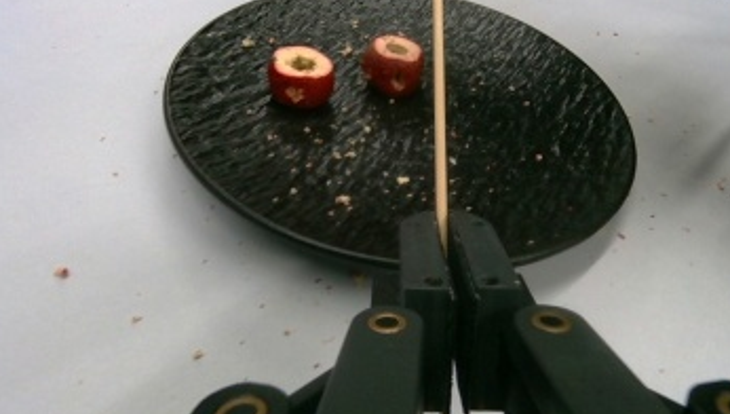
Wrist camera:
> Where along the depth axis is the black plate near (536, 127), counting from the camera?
Around 21.8 centimeters
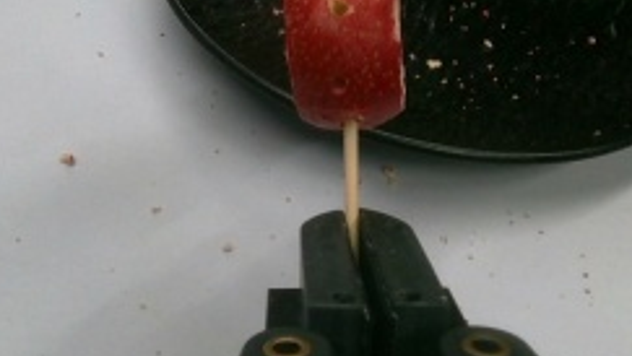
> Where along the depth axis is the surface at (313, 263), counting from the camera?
Around 8.7 centimeters
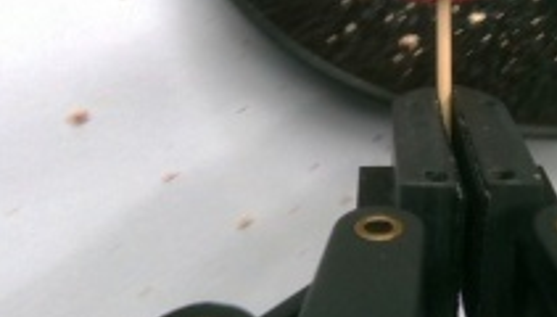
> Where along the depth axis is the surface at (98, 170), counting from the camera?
Around 16.2 centimeters
